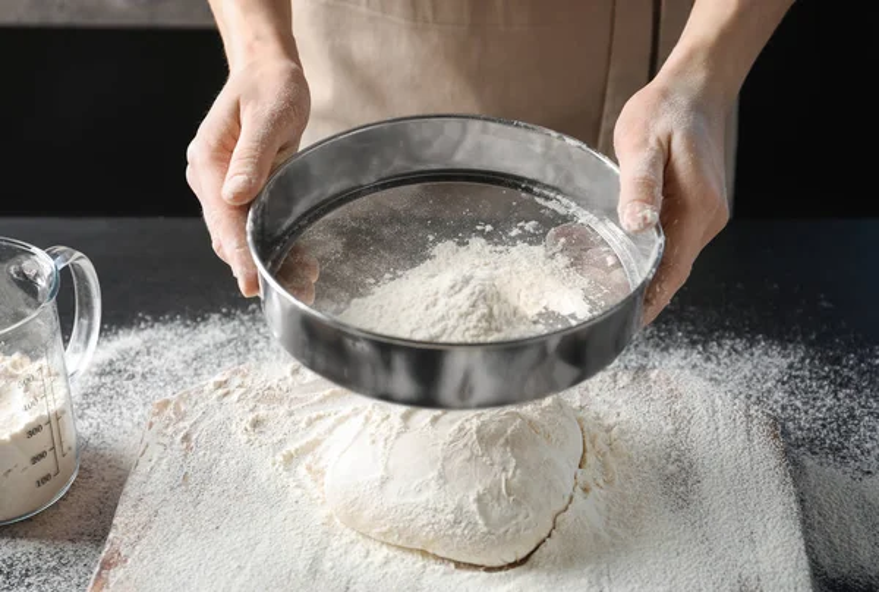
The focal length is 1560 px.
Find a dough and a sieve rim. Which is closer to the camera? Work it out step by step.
Dough: pixel (459, 479), depth ≈ 91.7 cm
Sieve rim: pixel (422, 342), depth ≈ 75.5 cm
Compare the depths: 75.5 < 91.7
Closer: sieve rim
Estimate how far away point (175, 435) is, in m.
1.000
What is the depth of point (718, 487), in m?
0.970
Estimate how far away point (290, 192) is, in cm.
88.1
